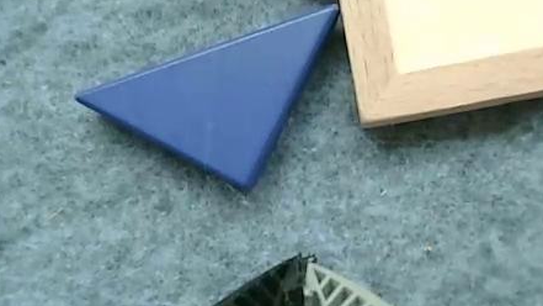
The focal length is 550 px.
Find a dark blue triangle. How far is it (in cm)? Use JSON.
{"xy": [216, 105], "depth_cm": 12.8}
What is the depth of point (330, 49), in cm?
13.6
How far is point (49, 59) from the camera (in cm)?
14.3
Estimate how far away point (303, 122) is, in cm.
13.6
